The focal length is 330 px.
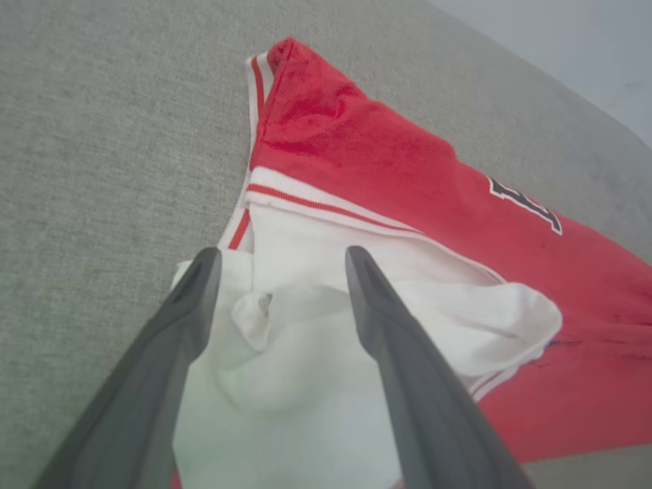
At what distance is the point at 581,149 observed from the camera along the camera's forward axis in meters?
0.343

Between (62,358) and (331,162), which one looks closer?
(62,358)

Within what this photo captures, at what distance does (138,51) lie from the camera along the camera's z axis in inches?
5.91

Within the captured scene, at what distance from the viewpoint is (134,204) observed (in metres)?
0.125

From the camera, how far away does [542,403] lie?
188mm

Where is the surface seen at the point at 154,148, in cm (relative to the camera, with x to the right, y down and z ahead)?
(-7.4, -4.1, 13.6)

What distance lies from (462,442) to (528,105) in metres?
0.361

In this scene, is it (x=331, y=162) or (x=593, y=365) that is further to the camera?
(x=593, y=365)

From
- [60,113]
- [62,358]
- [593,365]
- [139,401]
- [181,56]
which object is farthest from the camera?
[593,365]

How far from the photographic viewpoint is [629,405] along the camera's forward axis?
0.222 meters

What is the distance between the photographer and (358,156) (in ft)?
0.546

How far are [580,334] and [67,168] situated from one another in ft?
0.945

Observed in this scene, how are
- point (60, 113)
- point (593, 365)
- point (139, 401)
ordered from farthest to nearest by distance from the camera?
point (593, 365) → point (60, 113) → point (139, 401)

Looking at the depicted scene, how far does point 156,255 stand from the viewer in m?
0.124

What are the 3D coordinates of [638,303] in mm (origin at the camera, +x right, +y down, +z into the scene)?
(233, 44, 261)

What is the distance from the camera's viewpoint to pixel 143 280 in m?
0.119

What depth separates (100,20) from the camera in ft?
0.484

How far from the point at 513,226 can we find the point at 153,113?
215 mm

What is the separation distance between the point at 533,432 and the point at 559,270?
10.7 cm

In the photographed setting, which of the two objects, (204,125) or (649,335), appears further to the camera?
(649,335)

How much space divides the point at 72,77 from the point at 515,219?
0.252 meters

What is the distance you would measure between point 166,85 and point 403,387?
161 millimetres

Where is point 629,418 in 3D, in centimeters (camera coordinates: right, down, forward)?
(19.0, 10.9, 21.8)
